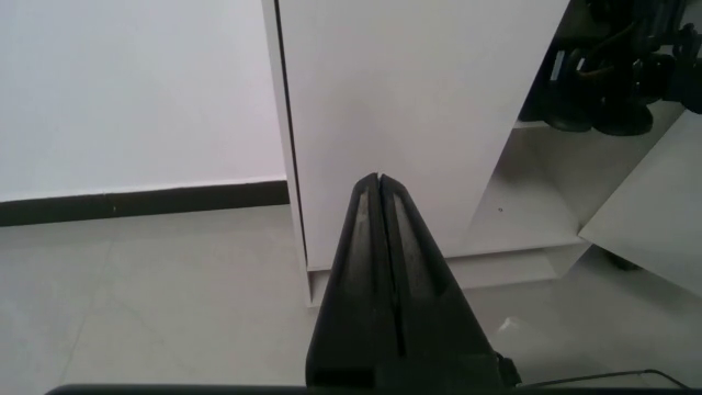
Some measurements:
1. From the camera, how far is pixel x=285, y=109? Report lengths in centimetres.
Somewhere near 31.5 centimetres.
2. How do pixel x=54, y=21 and pixel x=637, y=126 compare, which is closer to the camera?
Pixel x=637, y=126 is the nearer one.
3. depth of pixel x=425, y=122
Report lengths in centimetres.
Roughly 35.2 centimetres.
4. Can you tell how far pixel x=627, y=181 is from the camera? Report lengths in centimetres.
Depth: 48.7 centimetres.
5. I need the actual distance from pixel x=627, y=181 to pixel x=626, y=251, not the on-screen one. Report lengths in centimetres.
Estimated: 11.2 centimetres.
6. From this vantage point, how far off is pixel x=626, y=251? Report lengths in centimetres.
Looks like 52.3 centimetres.
7. Using depth, how far is pixel x=54, y=21 from pixel x=425, y=122? Report lengths in centimetres.
Around 51.0 centimetres, point to point.
